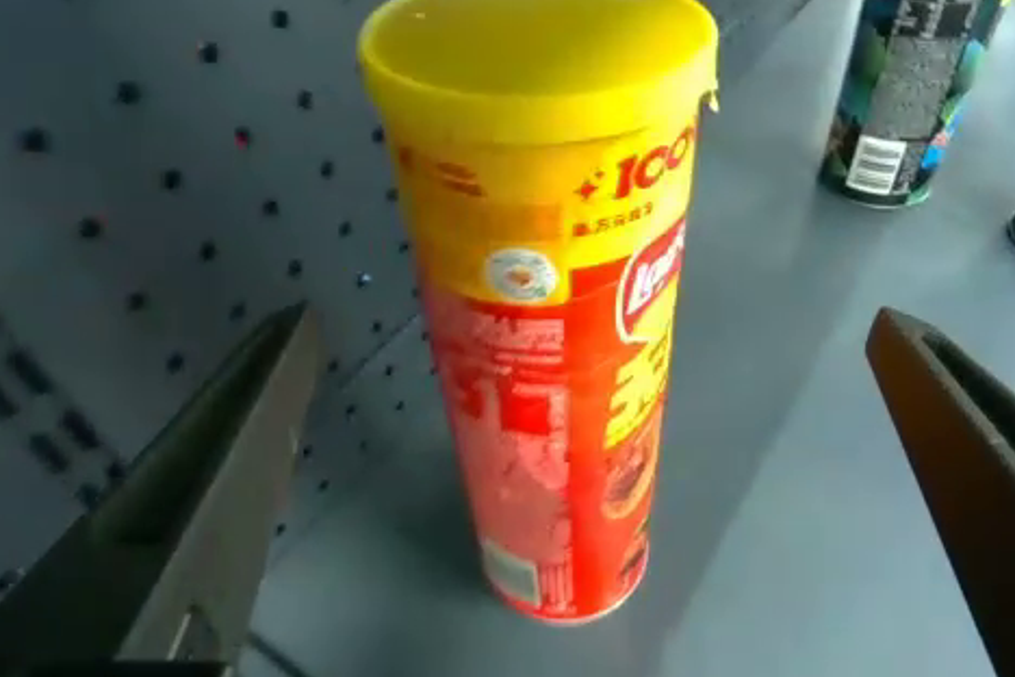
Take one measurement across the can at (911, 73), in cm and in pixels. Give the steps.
Physical size ≈ 6.3 cm
Edge pixels: (850, 58), (968, 88)
Size in pixels = √((968 − 850)² + (88 − 58)²) = 122 px
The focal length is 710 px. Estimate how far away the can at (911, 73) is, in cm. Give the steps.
Distance from the camera = focal length × physical size / size in pixels = 710 × 6.3 / 122 = 36.7 cm
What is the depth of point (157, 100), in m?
0.19
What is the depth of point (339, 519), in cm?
30.5
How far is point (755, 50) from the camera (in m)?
0.58
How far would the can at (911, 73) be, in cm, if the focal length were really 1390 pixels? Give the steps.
Distance from the camera = focal length × physical size / size in pixels = 1390 × 6.3 / 122 = 71.8 cm
